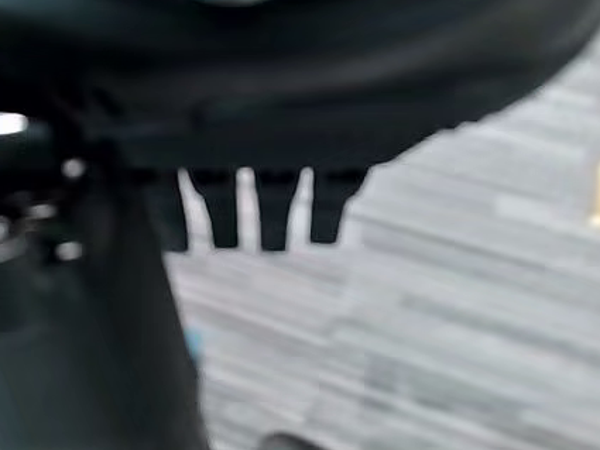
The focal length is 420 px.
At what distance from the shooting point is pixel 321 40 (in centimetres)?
5.2

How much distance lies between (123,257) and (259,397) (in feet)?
1.933

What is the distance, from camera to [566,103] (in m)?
0.732

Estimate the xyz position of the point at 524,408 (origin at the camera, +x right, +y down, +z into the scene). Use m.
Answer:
(0.300, 0.247, 0.577)

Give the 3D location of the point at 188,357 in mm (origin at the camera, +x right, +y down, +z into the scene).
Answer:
(-22, 27, 82)

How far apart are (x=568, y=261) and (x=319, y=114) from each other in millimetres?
700

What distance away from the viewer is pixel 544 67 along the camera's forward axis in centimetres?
6.2

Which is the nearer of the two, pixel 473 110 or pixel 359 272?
pixel 473 110

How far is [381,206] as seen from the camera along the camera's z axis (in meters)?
0.689

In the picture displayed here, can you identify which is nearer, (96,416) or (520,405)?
(96,416)

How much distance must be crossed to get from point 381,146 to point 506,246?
65.4 cm

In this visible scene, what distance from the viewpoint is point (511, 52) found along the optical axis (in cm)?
5.8

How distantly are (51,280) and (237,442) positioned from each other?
0.607 m

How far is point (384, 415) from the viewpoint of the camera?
0.583 m

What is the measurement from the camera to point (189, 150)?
0.066 m

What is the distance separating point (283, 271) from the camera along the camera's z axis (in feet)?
2.176

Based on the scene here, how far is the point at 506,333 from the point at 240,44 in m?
0.658

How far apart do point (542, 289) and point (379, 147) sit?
65.9 cm

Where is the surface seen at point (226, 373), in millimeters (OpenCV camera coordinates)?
(-110, 221, 616)

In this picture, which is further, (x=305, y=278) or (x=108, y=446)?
(x=305, y=278)

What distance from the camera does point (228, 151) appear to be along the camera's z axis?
0.222 feet
